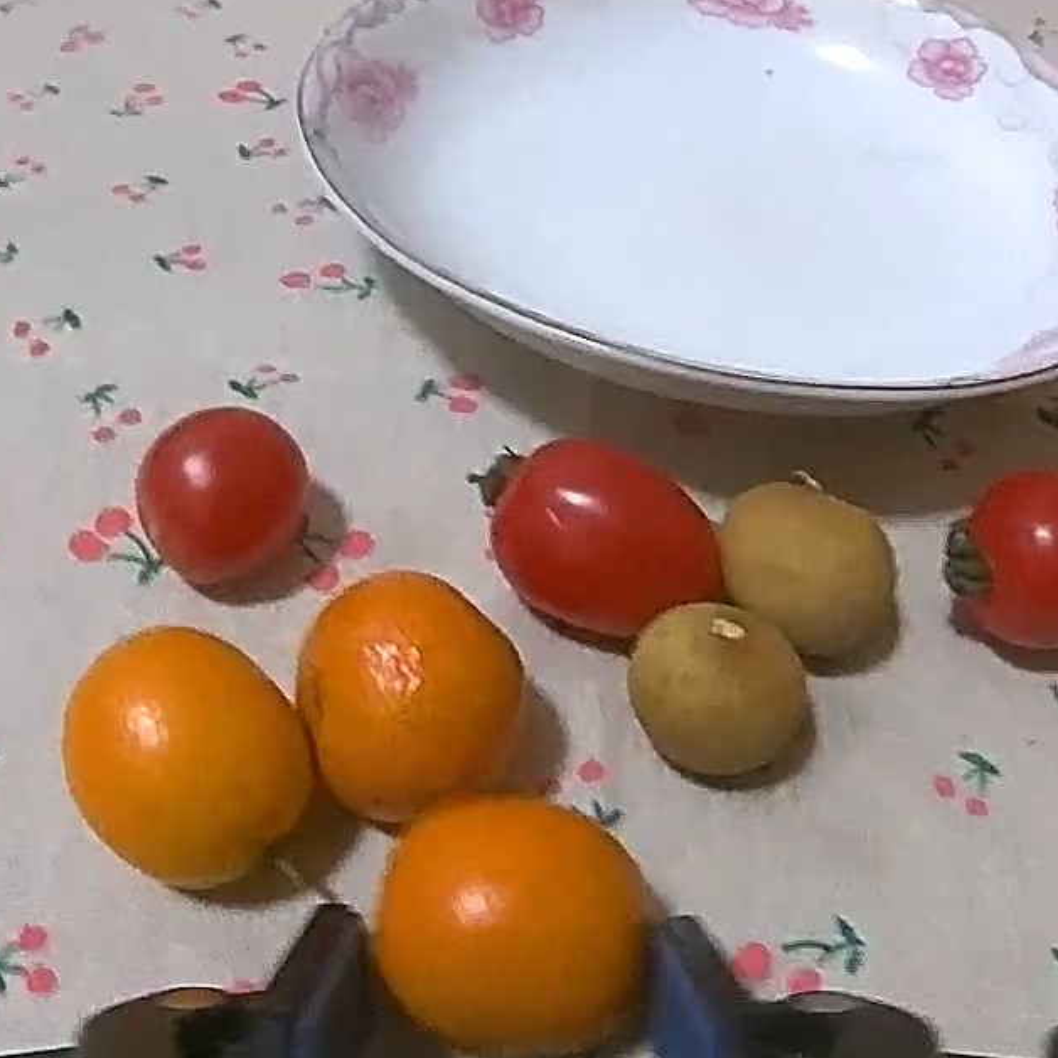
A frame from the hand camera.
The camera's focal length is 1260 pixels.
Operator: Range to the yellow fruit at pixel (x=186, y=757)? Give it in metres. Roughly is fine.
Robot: 0.16 metres.
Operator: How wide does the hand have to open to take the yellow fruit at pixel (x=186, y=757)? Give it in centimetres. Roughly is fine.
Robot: 3 centimetres.
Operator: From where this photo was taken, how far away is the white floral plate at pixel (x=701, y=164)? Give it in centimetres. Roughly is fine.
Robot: 28 centimetres.
